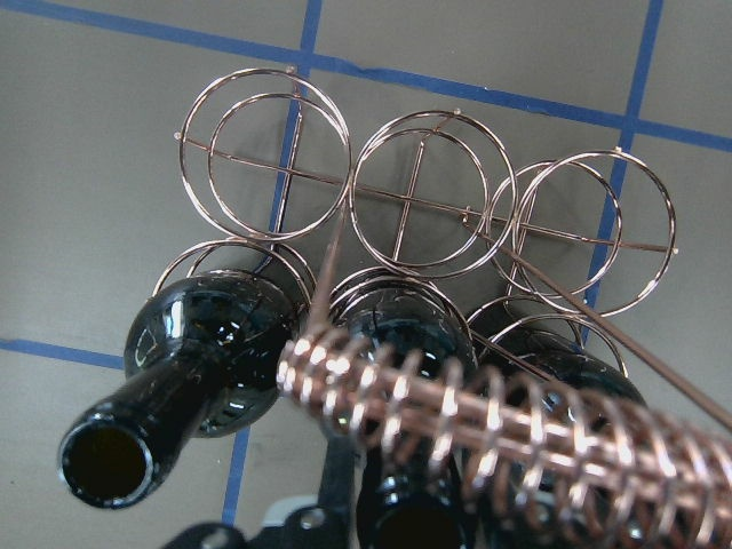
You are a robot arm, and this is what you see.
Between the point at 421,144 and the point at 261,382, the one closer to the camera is the point at 261,382.
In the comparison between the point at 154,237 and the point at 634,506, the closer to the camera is the point at 634,506.
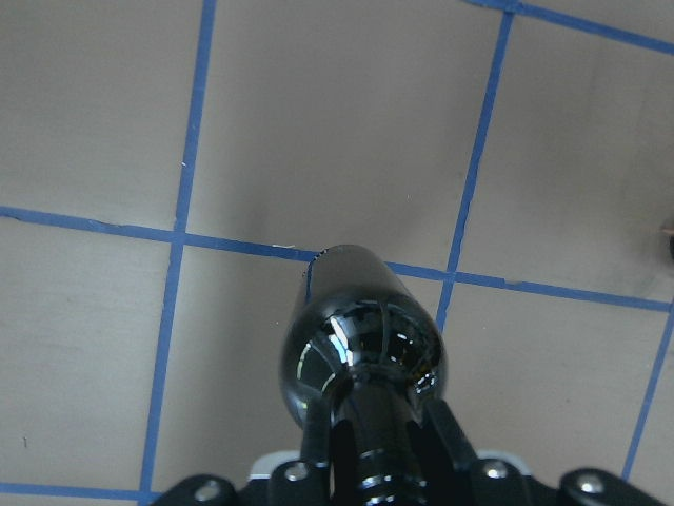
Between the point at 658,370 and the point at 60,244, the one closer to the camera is the point at 60,244.
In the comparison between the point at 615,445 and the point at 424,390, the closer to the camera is the point at 424,390.
